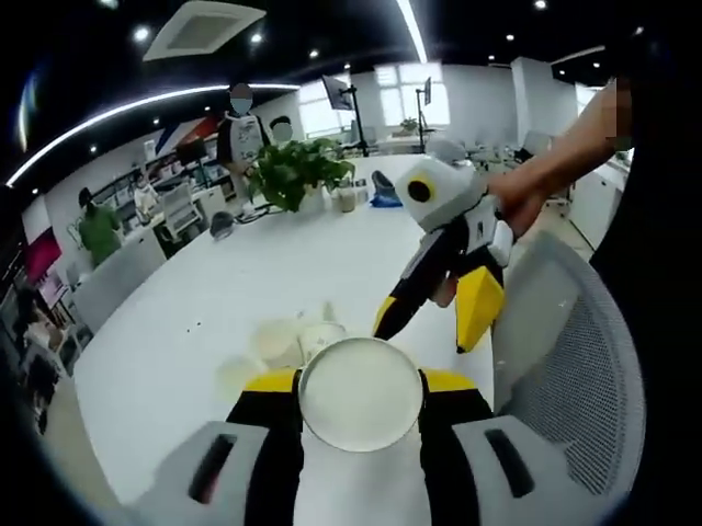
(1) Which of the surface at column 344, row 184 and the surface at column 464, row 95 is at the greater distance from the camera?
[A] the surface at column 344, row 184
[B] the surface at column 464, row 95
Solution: [B]
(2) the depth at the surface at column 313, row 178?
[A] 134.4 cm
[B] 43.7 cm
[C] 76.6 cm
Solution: [C]
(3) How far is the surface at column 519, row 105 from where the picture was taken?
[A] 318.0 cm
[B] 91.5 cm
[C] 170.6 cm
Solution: [A]
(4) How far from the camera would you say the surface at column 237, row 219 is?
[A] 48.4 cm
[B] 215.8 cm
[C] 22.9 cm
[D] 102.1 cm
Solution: [D]
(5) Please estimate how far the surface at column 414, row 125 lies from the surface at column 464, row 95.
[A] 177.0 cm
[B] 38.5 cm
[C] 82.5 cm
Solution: [A]
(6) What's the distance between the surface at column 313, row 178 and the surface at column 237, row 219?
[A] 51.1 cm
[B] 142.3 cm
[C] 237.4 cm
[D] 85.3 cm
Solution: [A]
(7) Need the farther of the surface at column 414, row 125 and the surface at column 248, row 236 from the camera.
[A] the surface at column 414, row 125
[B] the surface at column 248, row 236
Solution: [A]
